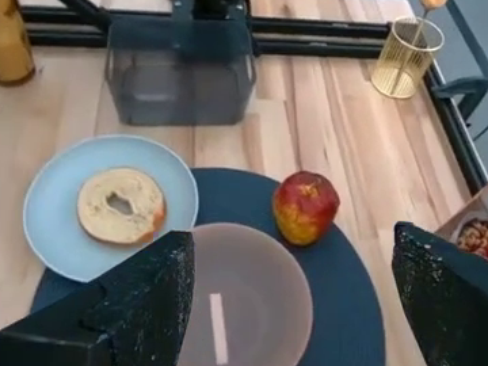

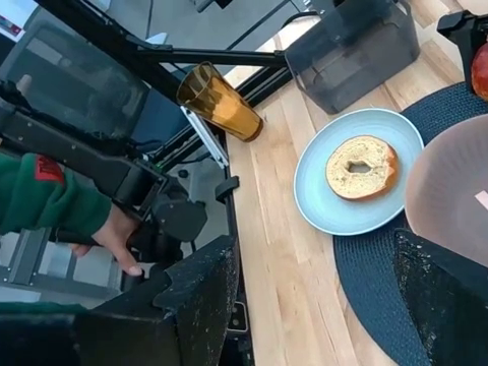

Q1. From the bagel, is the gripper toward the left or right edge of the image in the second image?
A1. left

